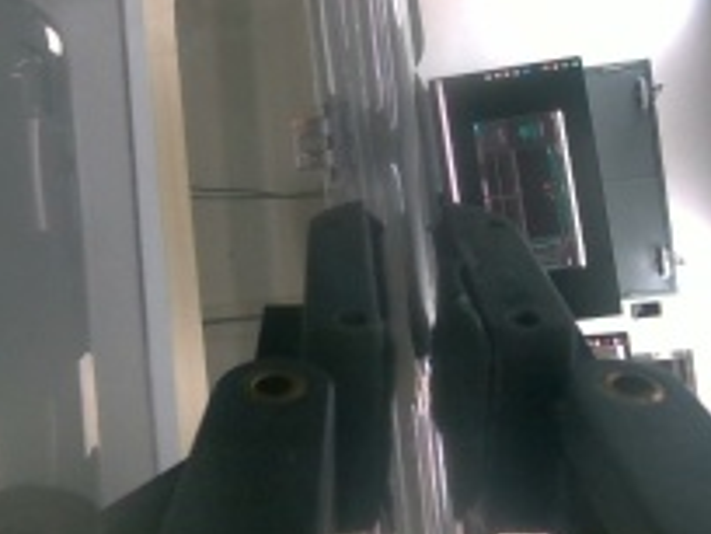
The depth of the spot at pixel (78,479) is 27 cm.
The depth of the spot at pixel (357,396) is 8 cm.
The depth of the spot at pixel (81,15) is 31 cm.
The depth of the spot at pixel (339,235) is 9 cm.
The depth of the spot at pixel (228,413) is 7 cm.
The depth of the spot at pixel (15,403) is 24 cm.
